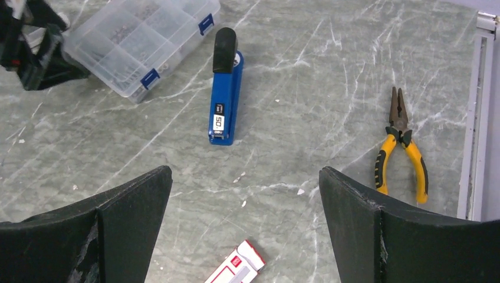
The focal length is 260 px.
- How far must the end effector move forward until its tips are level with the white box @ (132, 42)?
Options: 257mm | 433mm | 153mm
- 257mm
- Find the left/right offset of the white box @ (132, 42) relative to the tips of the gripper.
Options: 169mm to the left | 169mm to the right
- 169mm to the left
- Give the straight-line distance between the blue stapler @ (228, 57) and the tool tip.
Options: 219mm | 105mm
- 219mm
